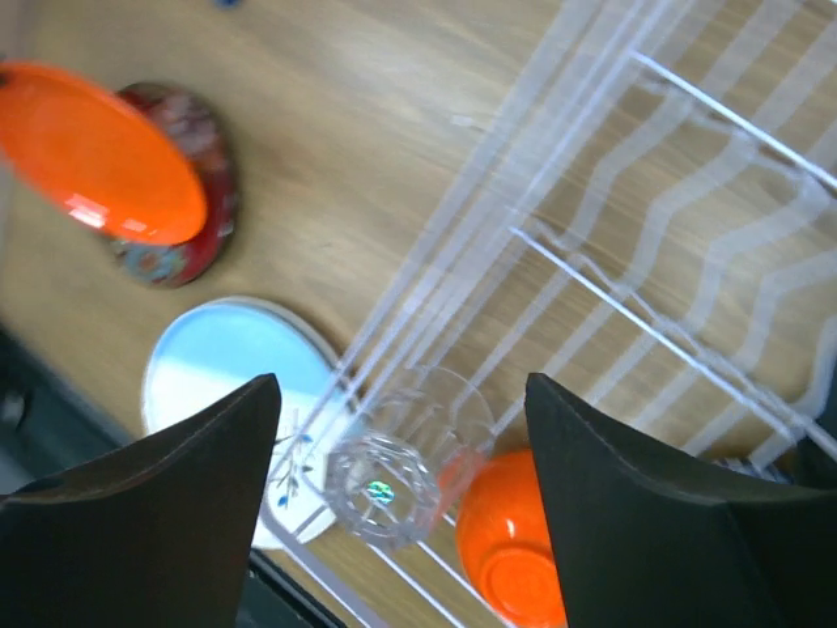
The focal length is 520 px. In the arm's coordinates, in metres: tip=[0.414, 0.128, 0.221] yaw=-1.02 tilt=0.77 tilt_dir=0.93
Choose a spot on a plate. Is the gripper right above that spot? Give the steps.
Plate: at (228, 340)
Where the gripper would land: (519, 295)
Error right in the picture: about -0.230 m
Error up in the picture: about -0.042 m
Picture right, in the arm's axes = (cos(yaw), sin(yaw)) = (cos(-1.02), sin(-1.02)) = (0.523, -0.852)
Picture up, in the arm's axes = (-sin(yaw), cos(yaw)) = (0.852, 0.523)
Move = error right * picture right + error up * picture up = -0.230 * (0.523, -0.852) + (-0.042) * (0.852, 0.523) = (-0.156, 0.174) m
Goal = tip + move = (0.414, 0.128) + (-0.156, 0.174) = (0.258, 0.302) m
Distance to move = sqrt((-0.156)^2 + 0.174^2) = 0.234 m
Lined up (within 0.02 m)? 0.234 >= 0.02, so no
